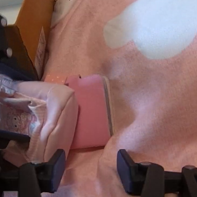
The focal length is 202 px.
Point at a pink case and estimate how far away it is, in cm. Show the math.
Pixel: (92, 111)
Edges: (86, 76), (92, 148)
Apparent size = √((92 − 86)² + (148 − 76)²) = 72 px
Actual size ≈ 7.0 cm
Distance from the camera = focal length × actual size ÷ apparent size = 202 × 7.0 ÷ 72 = 19.6 cm
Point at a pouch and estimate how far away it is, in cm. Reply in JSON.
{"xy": [54, 108], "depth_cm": 16.7}
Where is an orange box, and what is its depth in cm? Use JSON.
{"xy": [38, 5], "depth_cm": 23.1}
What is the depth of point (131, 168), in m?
0.10
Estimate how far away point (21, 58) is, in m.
0.20
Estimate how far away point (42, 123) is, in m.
0.17
